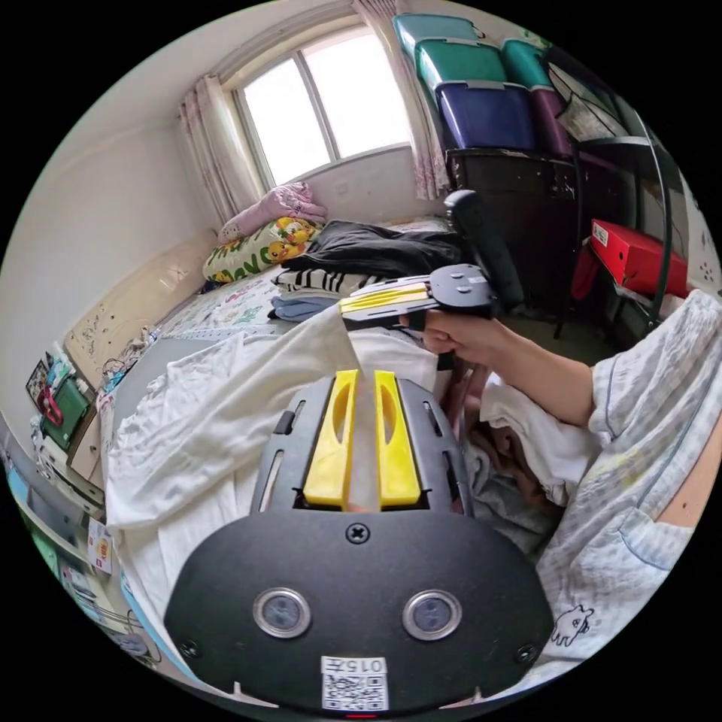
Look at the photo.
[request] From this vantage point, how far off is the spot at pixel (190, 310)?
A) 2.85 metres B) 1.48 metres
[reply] B) 1.48 metres
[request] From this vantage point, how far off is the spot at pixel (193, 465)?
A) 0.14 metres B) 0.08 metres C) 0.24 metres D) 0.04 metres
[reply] C) 0.24 metres
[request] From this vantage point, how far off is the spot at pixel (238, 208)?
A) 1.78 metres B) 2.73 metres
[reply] A) 1.78 metres
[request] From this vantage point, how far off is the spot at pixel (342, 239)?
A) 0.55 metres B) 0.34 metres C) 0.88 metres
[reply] A) 0.55 metres
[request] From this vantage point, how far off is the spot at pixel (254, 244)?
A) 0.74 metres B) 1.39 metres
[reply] B) 1.39 metres
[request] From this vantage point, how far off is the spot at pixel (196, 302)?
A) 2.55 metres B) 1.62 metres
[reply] B) 1.62 metres
